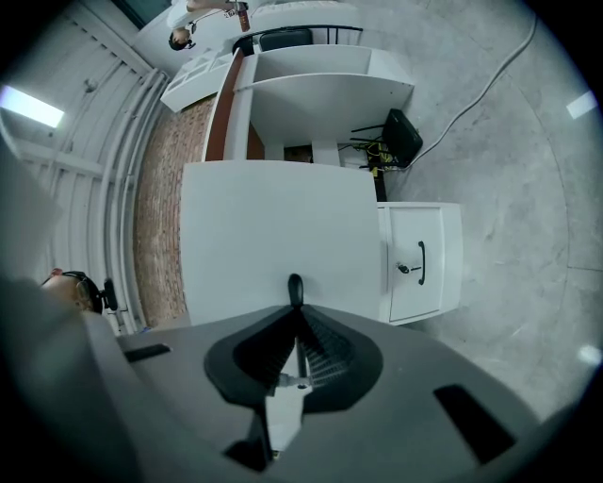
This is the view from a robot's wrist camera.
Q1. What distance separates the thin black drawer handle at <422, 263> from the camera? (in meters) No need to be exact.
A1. about 0.31 meters

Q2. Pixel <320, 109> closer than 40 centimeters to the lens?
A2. nope

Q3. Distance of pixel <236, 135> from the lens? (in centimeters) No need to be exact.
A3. about 37 centimeters

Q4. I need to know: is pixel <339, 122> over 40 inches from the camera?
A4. nope

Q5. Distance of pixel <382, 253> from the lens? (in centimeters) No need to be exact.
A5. about 32 centimeters

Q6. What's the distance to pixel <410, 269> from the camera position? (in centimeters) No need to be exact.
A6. about 31 centimeters

